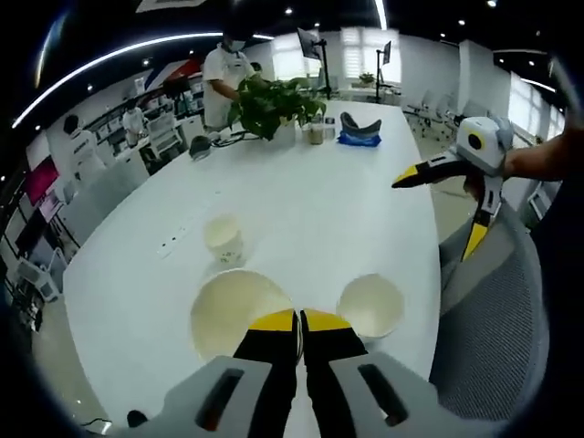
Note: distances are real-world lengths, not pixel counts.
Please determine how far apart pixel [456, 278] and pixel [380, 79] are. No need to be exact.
120 inches
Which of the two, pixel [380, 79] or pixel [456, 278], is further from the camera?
pixel [380, 79]
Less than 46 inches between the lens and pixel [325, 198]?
yes
